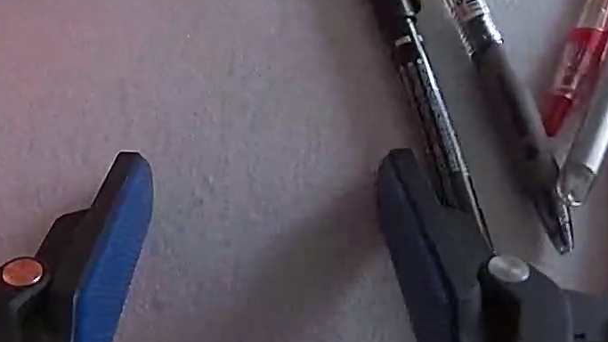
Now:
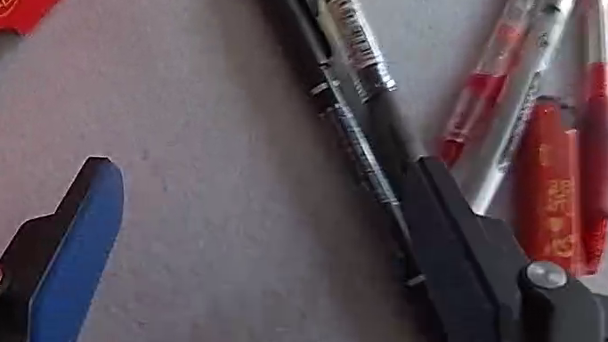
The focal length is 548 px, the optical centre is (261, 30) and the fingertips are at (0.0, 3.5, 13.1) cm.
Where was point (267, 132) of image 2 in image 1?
[343, 82]
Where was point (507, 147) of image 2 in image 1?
out of view
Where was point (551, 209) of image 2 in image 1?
out of view
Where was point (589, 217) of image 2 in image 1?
out of view
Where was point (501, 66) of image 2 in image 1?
[604, 20]
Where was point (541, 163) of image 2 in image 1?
out of view
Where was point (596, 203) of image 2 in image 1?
out of view
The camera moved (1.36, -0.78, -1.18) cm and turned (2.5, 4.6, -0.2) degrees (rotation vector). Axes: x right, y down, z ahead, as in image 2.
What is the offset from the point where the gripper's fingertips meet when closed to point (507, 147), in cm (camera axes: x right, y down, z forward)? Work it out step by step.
Same point in image 1: out of view, so can't triangulate
Depth ≈ 14.1 cm
Right of the camera ≈ 6.9 cm
Down from the camera ≈ 3.3 cm
Offset = (right, down, depth) - fingertips = (6.9, 3.3, 14.1) - (0.0, 3.5, 13.1) = (6.9, -0.2, 1.0) cm
Between the fingers? no
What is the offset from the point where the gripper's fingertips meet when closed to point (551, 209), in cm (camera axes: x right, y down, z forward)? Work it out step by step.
Same point in image 1: out of view, so can't triangulate
Depth ≈ 13.2 cm
Right of the camera ≈ 8.1 cm
Down from the camera ≈ 5.0 cm
Offset = (right, down, depth) - fingertips = (8.1, 5.0, 13.2) - (0.0, 3.5, 13.1) = (8.1, 1.5, 0.1) cm
Between the fingers? no
